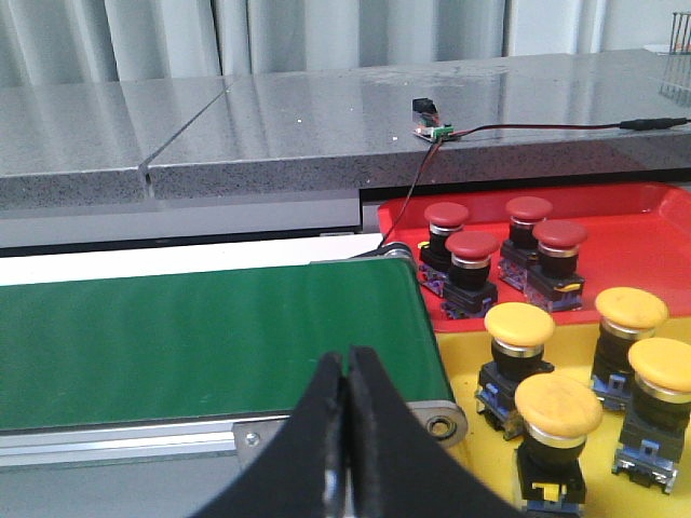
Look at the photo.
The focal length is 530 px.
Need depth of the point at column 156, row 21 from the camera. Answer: Its depth is about 1110 millimetres.
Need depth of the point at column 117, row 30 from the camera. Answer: Its depth is about 1083 millimetres.
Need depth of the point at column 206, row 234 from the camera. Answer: Its depth is about 603 millimetres.
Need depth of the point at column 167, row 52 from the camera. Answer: Its depth is about 1122 millimetres.
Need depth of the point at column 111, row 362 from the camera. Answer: Its depth is about 305 millimetres.
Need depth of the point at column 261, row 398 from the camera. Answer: Its depth is about 269 millimetres.
